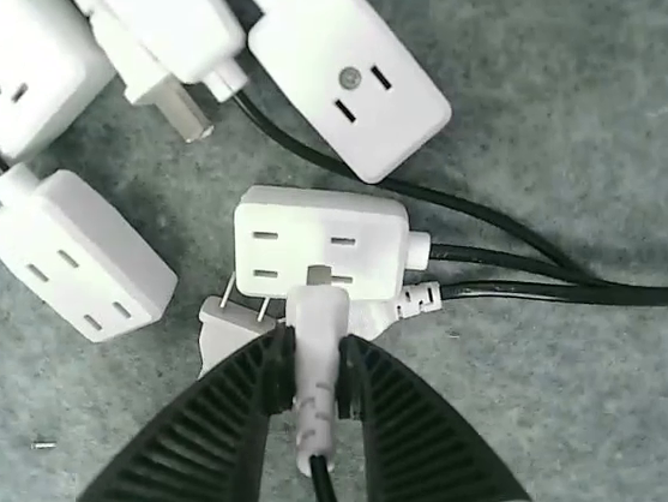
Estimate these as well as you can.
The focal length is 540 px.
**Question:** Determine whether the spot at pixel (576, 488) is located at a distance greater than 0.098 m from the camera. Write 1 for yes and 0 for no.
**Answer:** 1

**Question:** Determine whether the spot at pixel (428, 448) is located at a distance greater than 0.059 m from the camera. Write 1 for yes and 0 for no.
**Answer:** 1

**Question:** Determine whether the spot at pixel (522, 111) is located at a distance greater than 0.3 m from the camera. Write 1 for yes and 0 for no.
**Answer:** 0

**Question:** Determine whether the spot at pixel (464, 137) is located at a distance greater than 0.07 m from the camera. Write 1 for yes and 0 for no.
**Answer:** 1

